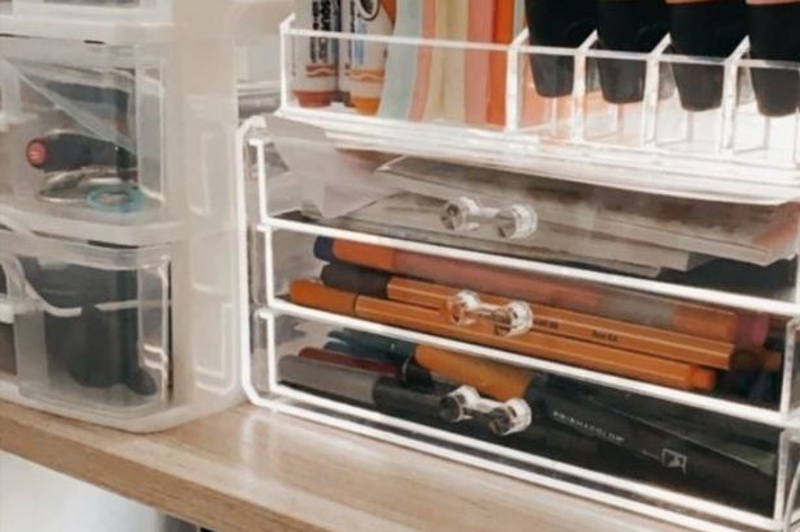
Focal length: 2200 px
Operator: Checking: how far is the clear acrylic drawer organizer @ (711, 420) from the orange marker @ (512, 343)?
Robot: 6.8cm.
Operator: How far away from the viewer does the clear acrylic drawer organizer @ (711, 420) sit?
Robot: 64.1cm.
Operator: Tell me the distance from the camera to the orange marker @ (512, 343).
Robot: 66.9cm.
